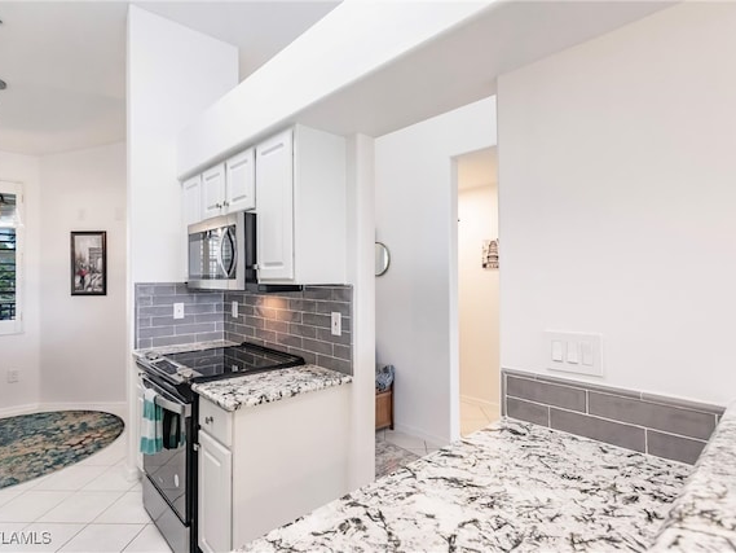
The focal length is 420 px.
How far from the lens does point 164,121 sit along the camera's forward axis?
291 cm

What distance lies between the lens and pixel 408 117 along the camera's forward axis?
1830mm

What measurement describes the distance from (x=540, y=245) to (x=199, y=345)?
248 centimetres

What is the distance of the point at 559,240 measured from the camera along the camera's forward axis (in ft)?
4.26

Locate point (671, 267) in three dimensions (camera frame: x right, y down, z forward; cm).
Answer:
(80, -2, 109)

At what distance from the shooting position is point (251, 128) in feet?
6.99

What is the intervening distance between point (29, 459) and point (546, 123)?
4.12m

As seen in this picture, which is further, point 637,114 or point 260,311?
point 260,311

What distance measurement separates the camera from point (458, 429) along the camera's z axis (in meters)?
3.41

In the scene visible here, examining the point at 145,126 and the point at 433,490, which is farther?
the point at 145,126

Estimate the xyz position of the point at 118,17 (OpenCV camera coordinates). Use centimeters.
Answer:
(-163, -169, 276)

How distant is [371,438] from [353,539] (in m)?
1.43

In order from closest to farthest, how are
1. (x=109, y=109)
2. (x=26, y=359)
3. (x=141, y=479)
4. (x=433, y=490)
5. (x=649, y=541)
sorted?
1. (x=649, y=541)
2. (x=433, y=490)
3. (x=141, y=479)
4. (x=109, y=109)
5. (x=26, y=359)

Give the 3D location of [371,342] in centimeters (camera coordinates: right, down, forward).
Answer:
(2, 34, 217)

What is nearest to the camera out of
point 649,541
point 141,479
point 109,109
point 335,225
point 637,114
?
point 649,541

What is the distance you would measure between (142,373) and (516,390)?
216cm

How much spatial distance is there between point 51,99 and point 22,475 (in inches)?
118

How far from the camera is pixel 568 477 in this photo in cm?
100

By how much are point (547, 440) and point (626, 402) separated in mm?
243

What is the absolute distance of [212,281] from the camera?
240 centimetres

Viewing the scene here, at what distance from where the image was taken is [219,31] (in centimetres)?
304

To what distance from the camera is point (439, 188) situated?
11.0 ft

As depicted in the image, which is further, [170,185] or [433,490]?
[170,185]
